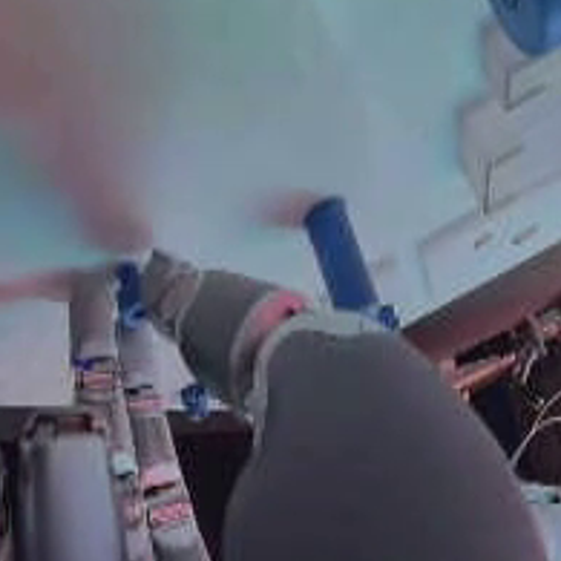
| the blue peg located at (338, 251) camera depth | 13.7 cm |
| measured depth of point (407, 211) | 19.3 cm |
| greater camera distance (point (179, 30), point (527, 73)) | point (527, 73) |
